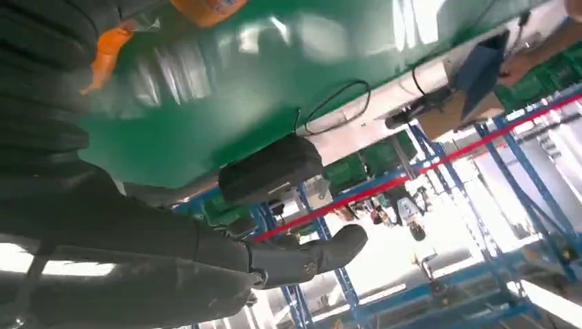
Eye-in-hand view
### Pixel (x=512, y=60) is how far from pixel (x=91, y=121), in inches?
42.5in

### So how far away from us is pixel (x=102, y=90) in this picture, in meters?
0.363m

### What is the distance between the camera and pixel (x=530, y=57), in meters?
0.864m

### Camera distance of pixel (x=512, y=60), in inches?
34.6in

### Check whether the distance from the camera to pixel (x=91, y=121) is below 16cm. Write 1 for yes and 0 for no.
0

